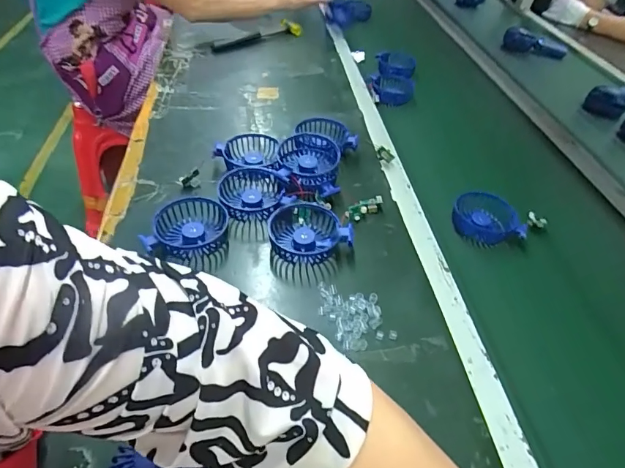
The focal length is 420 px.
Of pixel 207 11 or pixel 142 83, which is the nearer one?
pixel 207 11

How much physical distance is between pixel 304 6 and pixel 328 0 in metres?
0.06

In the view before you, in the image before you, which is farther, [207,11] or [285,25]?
[285,25]

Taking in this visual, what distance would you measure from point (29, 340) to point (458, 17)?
5.497 ft

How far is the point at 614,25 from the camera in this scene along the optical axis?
130.9cm

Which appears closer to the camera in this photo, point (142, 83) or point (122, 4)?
point (122, 4)

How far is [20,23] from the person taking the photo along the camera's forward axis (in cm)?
209.2

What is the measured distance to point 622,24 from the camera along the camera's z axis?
130.0cm

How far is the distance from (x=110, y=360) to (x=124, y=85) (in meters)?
1.05

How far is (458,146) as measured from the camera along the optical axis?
40.58 inches

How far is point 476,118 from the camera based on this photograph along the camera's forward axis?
1.00 meters

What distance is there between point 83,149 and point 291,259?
3.337 ft

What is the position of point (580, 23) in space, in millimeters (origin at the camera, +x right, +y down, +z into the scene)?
(841, -660, 1303)

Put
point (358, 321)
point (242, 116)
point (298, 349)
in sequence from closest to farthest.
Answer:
point (298, 349)
point (358, 321)
point (242, 116)

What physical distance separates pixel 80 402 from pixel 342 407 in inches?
5.40

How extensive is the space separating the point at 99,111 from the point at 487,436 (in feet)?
3.64

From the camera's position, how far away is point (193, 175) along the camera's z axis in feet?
1.94

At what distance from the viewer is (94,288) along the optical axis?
18.4cm

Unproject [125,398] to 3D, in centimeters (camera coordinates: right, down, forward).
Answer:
(-8.7, 7.7, 19.4)

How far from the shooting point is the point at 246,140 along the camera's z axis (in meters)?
0.66

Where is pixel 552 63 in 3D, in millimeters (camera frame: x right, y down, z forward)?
(666, -473, 1151)

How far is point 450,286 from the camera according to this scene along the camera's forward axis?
0.51 meters

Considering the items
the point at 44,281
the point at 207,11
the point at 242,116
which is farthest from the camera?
the point at 207,11
